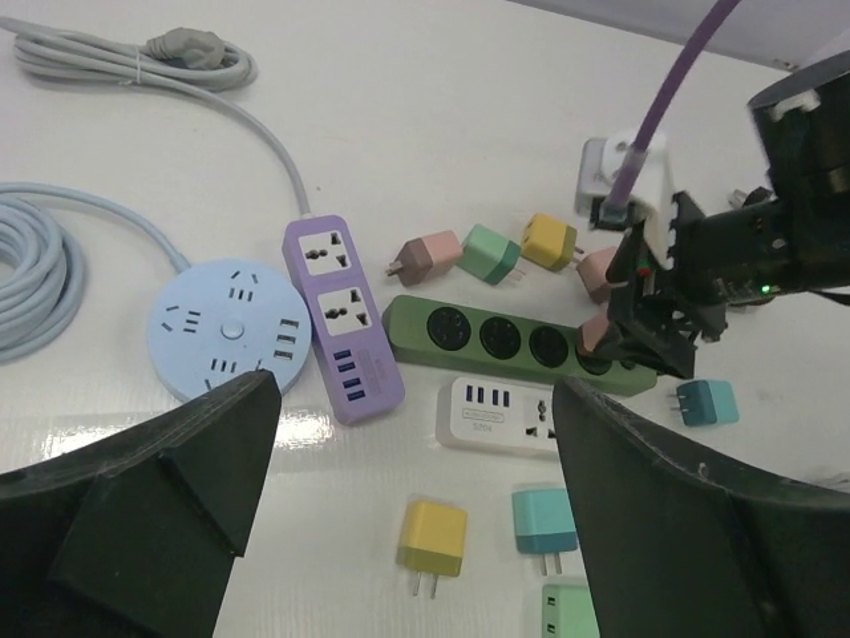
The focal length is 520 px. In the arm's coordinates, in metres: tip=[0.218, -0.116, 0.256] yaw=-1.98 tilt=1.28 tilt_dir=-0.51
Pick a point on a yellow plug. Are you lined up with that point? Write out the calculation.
Yellow plug: pixel (432, 541)
Spot straight below the gripper: (313, 467)
Error right in the picture ≈ 0.082 m
Error up in the picture ≈ -0.047 m
Picture right, in the arm's axes = (cos(yaw), sin(yaw)) = (cos(-1.98), sin(-1.98)) = (-0.398, -0.917)
Picture up, in the arm's axes = (-sin(yaw), cos(yaw)) = (0.917, -0.398)
Move = error right · picture right + error up · picture up = 0.082 · (-0.398, -0.917) + (-0.047) · (0.917, -0.398) = (-0.076, -0.056) m
Target = tip + move = (0.218, -0.116) + (-0.076, -0.056) = (0.142, -0.172) m
Distance to move = √((-0.076)² + (-0.056)²) = 0.094 m
Lined up (within 0.02 m)? 0.094 ≥ 0.02, so no
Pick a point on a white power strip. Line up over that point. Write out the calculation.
White power strip: pixel (500, 418)
Spot straight below the gripper: (313, 467)
Error right in the picture ≈ 0.134 m
Error up in the picture ≈ 0.041 m
Picture right, in the arm's axes = (cos(yaw), sin(yaw)) = (cos(-1.98), sin(-1.98)) = (-0.398, -0.917)
Picture up, in the arm's axes = (-sin(yaw), cos(yaw)) = (0.917, -0.398)
Move = error right · picture right + error up · picture up = 0.134 · (-0.398, -0.917) + 0.041 · (0.917, -0.398) = (-0.016, -0.139) m
Target = tip + move = (0.218, -0.116) + (-0.016, -0.139) = (0.202, -0.255) m
Distance to move = √((-0.016)² + (-0.139)²) = 0.140 m
Lined up before the move (within 0.02 m)? 0.140 ≥ 0.02, so no
